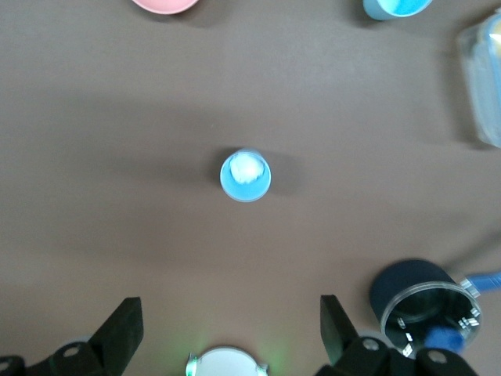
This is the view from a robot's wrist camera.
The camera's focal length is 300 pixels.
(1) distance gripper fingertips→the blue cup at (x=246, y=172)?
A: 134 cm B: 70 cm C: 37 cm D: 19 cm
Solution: C
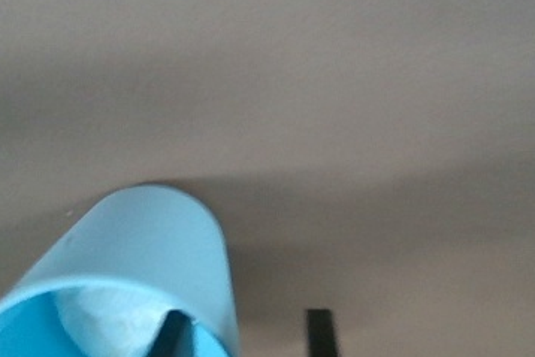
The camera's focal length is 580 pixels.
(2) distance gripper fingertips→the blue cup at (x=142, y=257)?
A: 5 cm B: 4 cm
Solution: B
